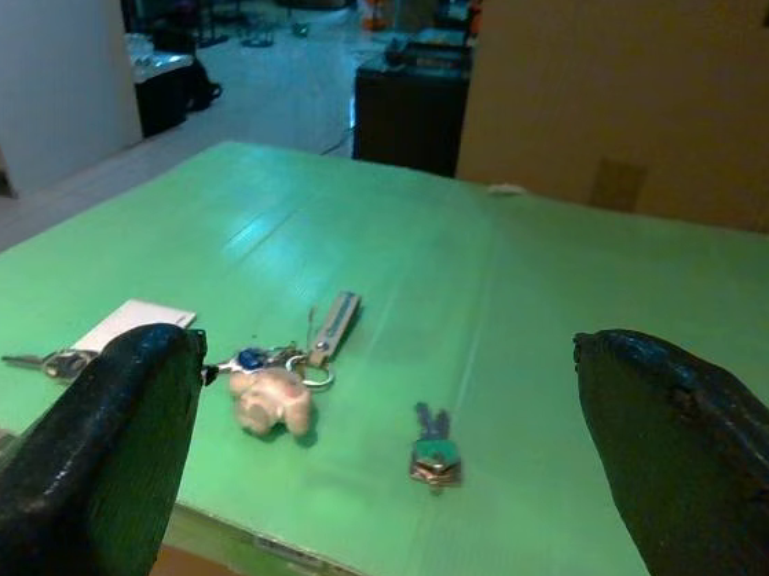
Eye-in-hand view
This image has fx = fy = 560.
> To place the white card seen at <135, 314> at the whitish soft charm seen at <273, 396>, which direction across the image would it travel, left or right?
right
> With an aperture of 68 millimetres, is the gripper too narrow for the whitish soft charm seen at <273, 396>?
Nope.
